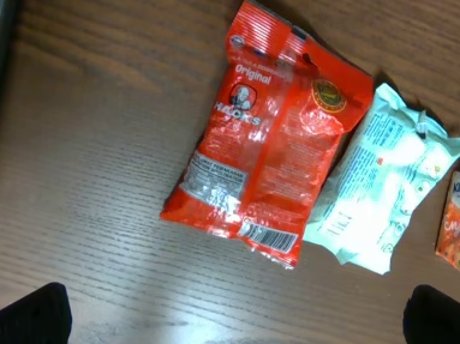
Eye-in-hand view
[request] If the gripper moved right, as seen from its wrist camera, would that carry it toward the pale green packet at pixel x=401, y=156?
A. yes
B. no
[reply] A
[request] If you had to point to where the pale green packet at pixel x=401, y=156 is, would you point left or right of centre?
A. right
B. left
[reply] A
